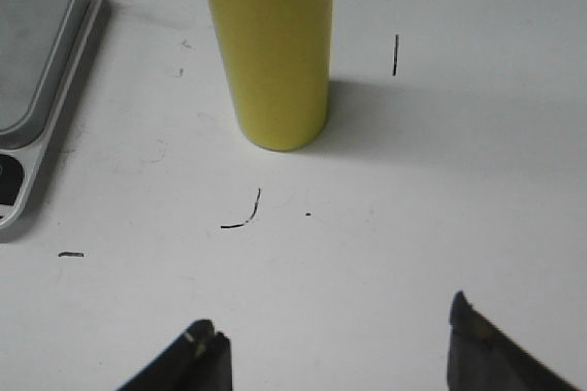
the scale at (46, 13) left or right of hand: left
the scale depth estimate: 13.4 inches
wrist frame vert delta from the gripper's centerline to the scale: up by 3.0 inches
